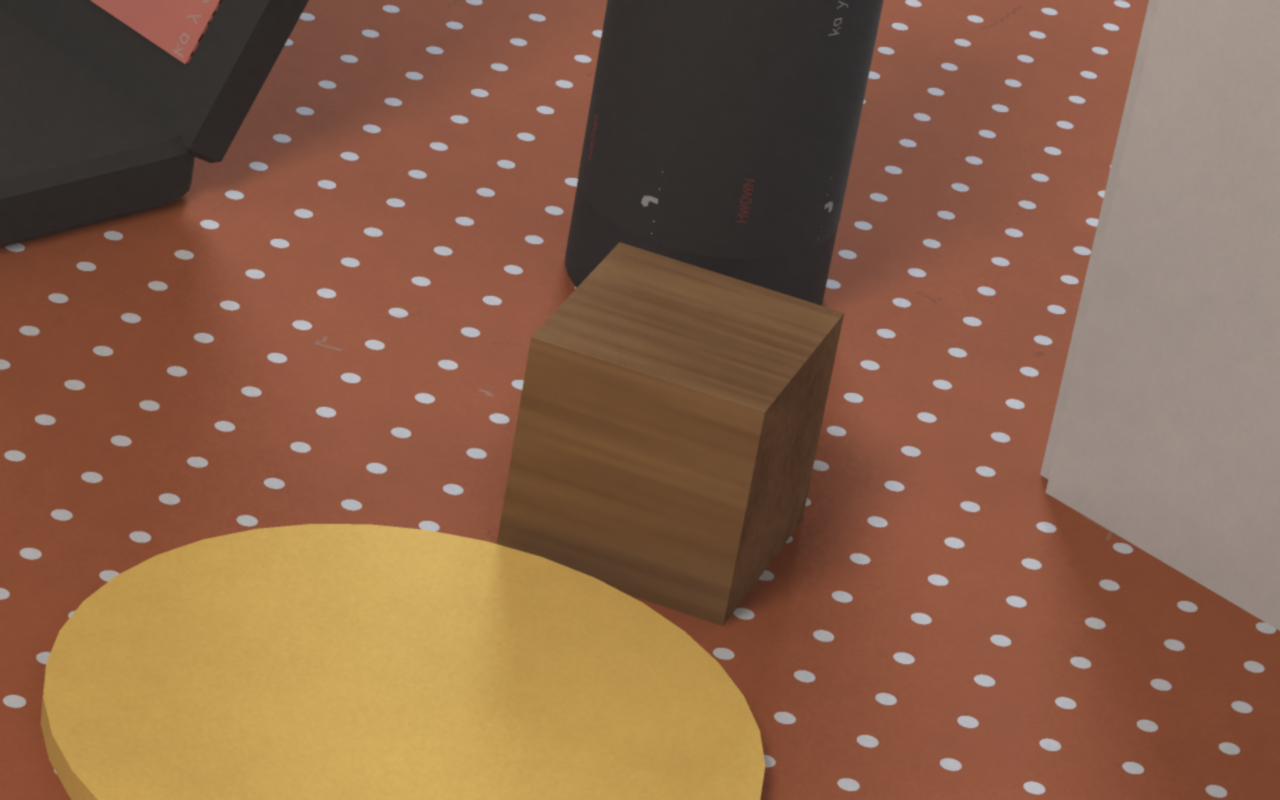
Seen from the camera, the spot at pixel (400,438) lies at a depth of 70 cm.
Seen from the camera, the cube located at (669,431) lies at a depth of 65 cm.
The distance between the camera and the spot at pixel (610,544) comes out to 66 cm.
The spot at pixel (568,210) and the cube located at (669,431) sit about 12 cm from each other.
From where the picture was taken, the spot at pixel (563,321) is about 66 cm away.
The z-distance from the camera to the spot at pixel (1263,597) is 69 cm.
